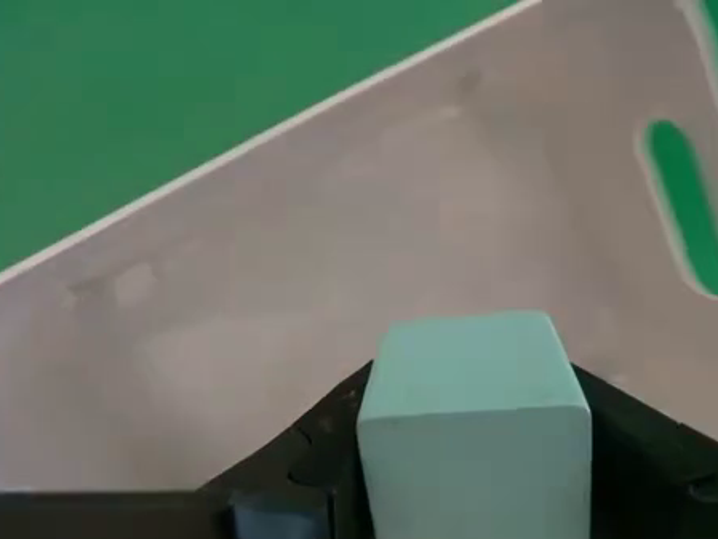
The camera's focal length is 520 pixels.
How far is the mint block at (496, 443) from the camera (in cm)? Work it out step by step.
Physical size ≈ 3.2 cm
Edges: (358, 443), (590, 443)
Size in pixels = 590 - 358 = 232 px
Depth = focal length * physical size / size in pixels = 520 * 3.2 / 232 = 7.2 cm
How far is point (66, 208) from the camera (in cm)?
16.7
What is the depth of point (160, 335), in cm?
18.0
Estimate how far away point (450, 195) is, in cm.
19.8
